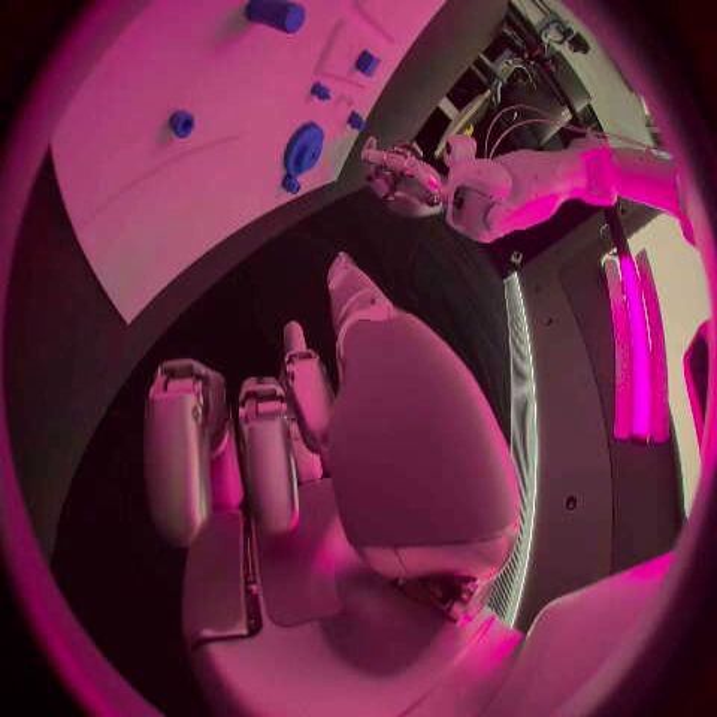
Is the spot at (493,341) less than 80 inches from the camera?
yes
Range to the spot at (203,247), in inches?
~7.1 inches
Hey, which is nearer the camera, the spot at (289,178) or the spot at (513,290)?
the spot at (289,178)
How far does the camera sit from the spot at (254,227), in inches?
~10.4 inches
